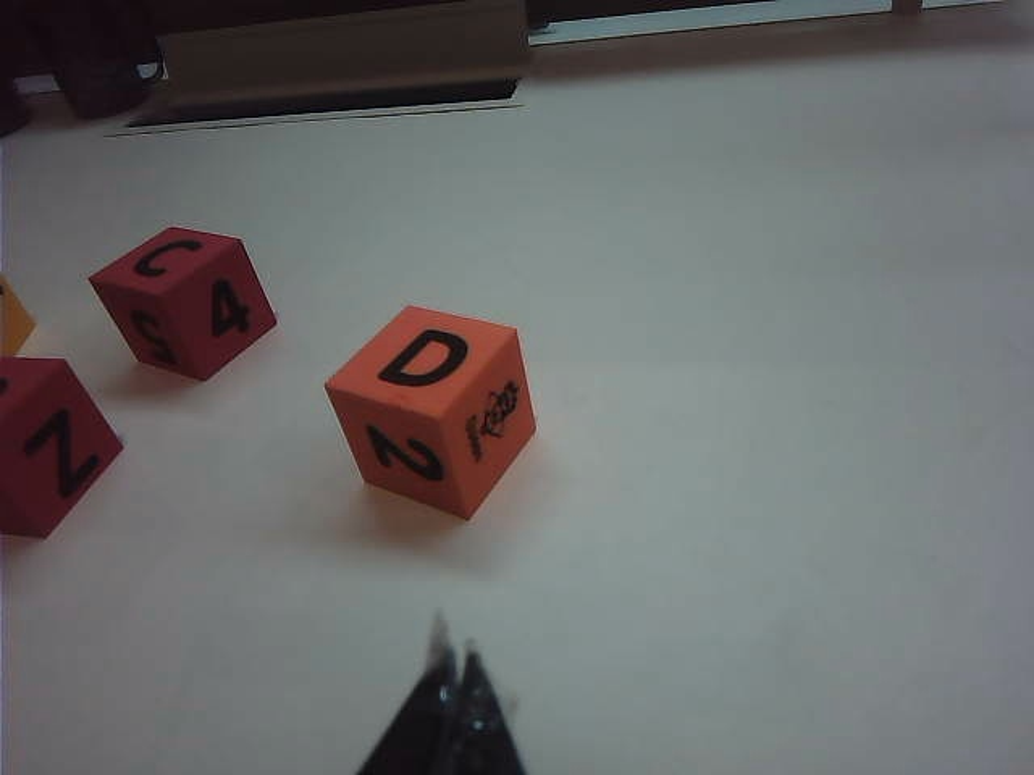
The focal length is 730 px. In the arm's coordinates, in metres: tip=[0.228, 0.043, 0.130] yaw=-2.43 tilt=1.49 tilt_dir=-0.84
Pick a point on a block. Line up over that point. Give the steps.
Block: pixel (432, 399)
Going straight down, the gripper lands: below the picture
Gap right in the picture ≈ -0.034 m
Gap up in the picture ≈ 0.135 m
Picture right, in the arm's axes = (cos(yaw), sin(yaw)) = (cos(-2.43), sin(-2.43)) = (-0.757, -0.653)
Picture up, in the arm's axes = (-sin(yaw), cos(yaw)) = (0.653, -0.757)
Move = gap right × picture right + gap up × picture up = -0.034 × (-0.757, -0.653) + 0.135 × (0.653, -0.757) = (0.114, -0.080) m
New position = tip + move = (0.228, 0.043) + (0.114, -0.080) = (0.342, -0.037) m
Length of the move = √(0.114² + (-0.080)²) = 0.139 m
Lined up before the move (within 0.02 m)? 0.139 ≥ 0.02, so no
